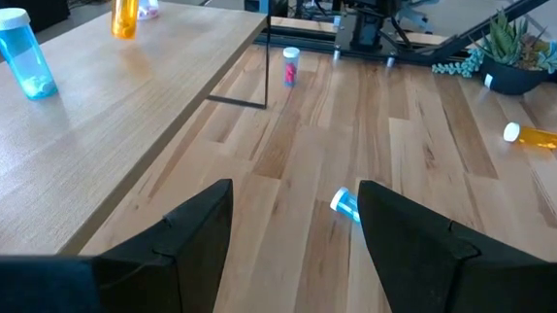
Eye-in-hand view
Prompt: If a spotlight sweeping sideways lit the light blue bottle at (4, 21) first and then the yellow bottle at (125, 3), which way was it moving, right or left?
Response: Right

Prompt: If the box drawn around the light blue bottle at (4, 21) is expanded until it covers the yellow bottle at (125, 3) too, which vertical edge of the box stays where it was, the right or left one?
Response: Left

